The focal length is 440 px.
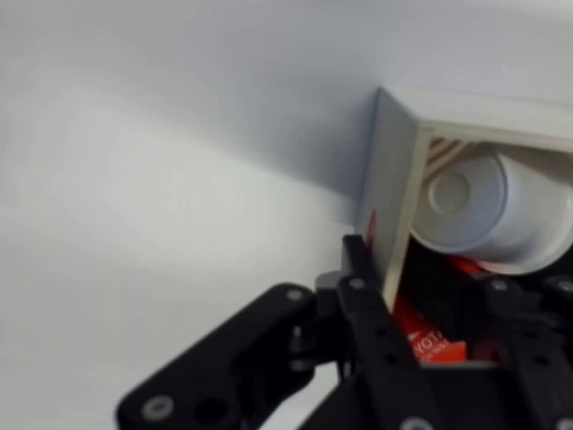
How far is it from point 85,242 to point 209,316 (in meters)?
0.063

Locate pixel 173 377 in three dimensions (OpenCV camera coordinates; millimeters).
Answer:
(-23, 33, 90)

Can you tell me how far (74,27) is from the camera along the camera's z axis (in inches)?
6.03

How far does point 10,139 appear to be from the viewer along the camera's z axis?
0.557ft

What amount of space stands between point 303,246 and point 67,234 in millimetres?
99

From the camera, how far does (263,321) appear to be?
0.108 m

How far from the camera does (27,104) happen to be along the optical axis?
16.4 cm

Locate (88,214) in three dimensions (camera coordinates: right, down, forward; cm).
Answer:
(-8.1, 0.0, 18.3)

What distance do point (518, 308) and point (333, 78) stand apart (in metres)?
0.099

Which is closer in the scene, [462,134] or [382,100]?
[462,134]

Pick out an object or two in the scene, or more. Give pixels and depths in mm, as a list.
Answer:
- white cup (507,206): 133 mm

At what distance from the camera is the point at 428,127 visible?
0.111m

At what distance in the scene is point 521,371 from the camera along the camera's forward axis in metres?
0.082

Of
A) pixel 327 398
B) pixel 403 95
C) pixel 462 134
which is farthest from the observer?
pixel 403 95

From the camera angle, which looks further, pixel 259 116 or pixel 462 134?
pixel 259 116

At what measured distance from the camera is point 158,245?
0.621 ft

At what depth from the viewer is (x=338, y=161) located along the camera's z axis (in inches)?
6.82
